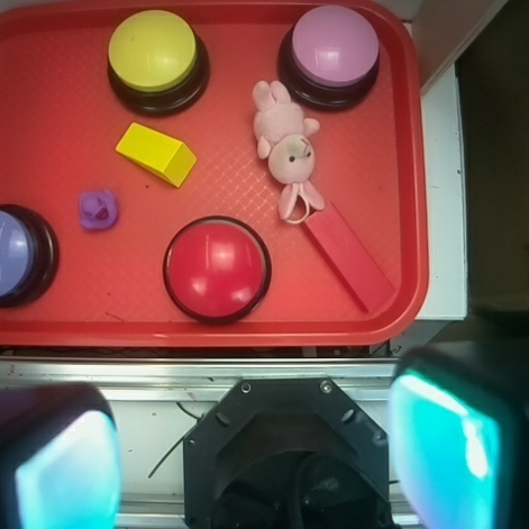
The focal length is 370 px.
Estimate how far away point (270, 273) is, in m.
0.290
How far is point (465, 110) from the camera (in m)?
0.317
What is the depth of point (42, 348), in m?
0.294
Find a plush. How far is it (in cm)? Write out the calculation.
Position in the image: (281, 126)
Edge pixels: (284, 85), (292, 222)
Span in pixels = sqrt((292 - 284)**2 + (222 - 85)**2) = 137 px
Actual span ~ 10.5 cm
Distance from the camera = focal length * actual span / span in pixels = 370 * 10.5 / 137 = 28.4 cm
